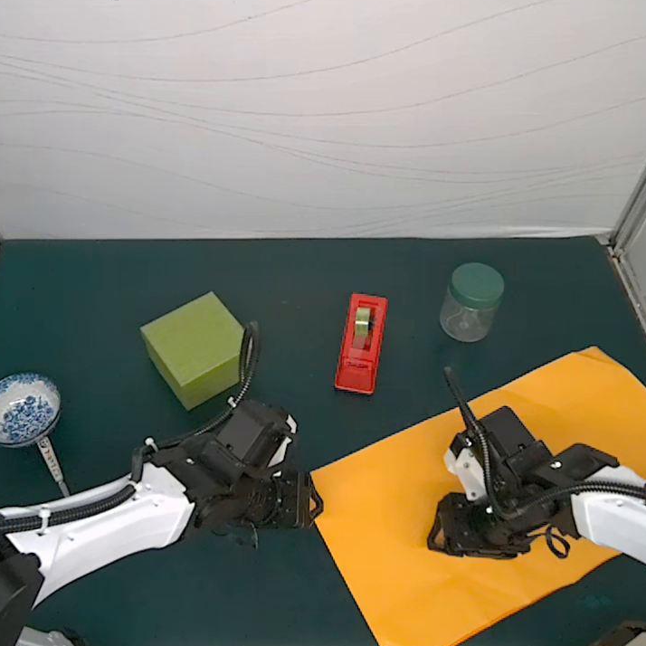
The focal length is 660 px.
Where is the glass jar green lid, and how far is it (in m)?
(471, 295), 1.035 m
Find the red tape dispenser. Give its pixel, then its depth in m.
(359, 368), 0.988 m
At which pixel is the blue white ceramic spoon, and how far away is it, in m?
(16, 410), 0.998 m
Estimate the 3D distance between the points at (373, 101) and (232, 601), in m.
0.749
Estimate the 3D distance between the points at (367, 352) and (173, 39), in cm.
54.9
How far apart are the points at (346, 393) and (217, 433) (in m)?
0.379
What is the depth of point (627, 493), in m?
0.569
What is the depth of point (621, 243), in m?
1.273
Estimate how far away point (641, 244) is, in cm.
124.8
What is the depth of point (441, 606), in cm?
82.9
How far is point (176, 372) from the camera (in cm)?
97.2
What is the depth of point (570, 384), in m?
1.044
